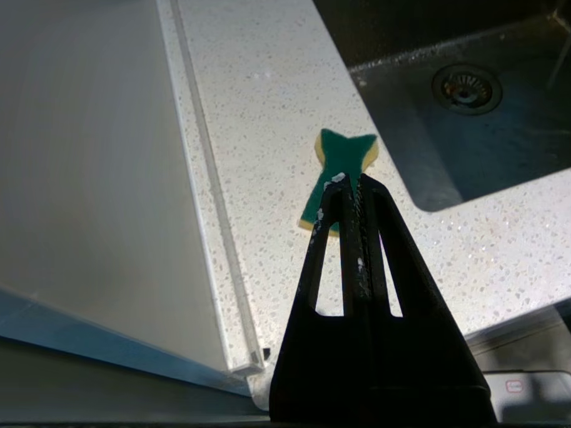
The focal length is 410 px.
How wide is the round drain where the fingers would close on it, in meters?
0.118 meters

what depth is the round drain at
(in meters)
0.701 meters

